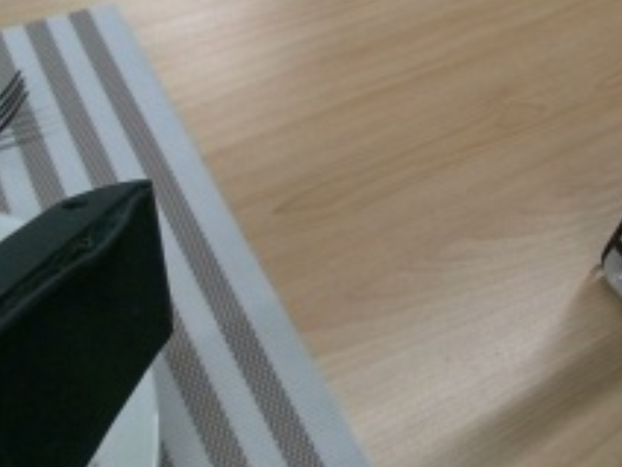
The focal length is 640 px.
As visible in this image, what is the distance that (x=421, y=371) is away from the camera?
252mm

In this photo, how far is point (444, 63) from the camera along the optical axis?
35.4cm

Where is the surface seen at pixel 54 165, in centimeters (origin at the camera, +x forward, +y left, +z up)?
(32.1, 11.7, 3.2)

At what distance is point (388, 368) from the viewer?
253mm

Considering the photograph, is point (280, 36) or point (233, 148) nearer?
point (233, 148)

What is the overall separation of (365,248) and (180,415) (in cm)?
10.1

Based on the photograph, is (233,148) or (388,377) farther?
(233,148)

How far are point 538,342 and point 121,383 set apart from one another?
8.28 inches

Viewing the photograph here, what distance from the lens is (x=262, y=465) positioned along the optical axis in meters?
0.236

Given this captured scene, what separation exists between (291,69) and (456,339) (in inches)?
7.06

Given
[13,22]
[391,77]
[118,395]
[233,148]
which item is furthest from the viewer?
[13,22]

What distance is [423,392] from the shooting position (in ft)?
0.811

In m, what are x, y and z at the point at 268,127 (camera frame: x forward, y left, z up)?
(0.330, 0.020, 0.054)

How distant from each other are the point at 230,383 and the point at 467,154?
0.159m

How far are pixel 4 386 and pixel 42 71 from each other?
32.8 centimetres

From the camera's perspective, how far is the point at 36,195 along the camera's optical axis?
0.312 m

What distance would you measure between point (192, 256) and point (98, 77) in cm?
12.7

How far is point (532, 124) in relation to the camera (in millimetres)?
325

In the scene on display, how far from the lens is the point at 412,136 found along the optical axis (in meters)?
0.323

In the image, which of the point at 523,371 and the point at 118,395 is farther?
the point at 523,371

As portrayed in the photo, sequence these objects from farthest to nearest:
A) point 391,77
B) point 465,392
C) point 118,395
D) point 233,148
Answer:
point 391,77, point 233,148, point 465,392, point 118,395

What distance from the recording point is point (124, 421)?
0.214 metres

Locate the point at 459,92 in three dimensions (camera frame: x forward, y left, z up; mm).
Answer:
(340, -82, 78)
